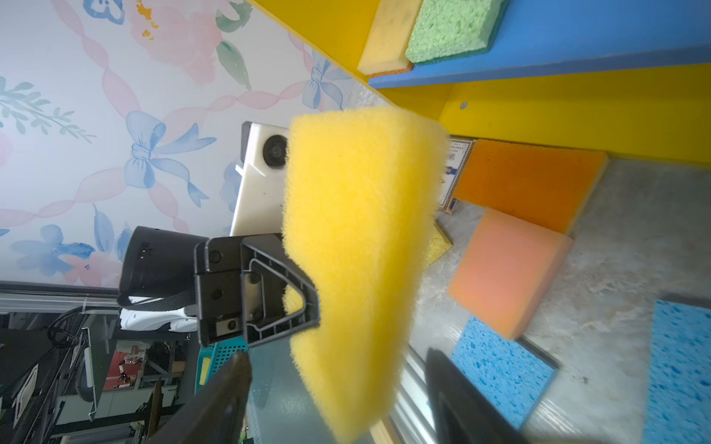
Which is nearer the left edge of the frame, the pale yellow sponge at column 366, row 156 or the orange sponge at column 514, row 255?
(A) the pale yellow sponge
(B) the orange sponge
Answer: A
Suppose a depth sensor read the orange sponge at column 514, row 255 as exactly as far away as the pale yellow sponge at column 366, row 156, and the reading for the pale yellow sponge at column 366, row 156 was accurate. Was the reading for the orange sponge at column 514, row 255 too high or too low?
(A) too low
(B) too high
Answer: A
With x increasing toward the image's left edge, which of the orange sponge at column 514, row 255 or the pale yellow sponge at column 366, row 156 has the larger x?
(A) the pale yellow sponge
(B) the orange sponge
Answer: A
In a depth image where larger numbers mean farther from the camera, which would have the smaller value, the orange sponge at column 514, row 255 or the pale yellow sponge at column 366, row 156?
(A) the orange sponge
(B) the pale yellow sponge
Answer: B
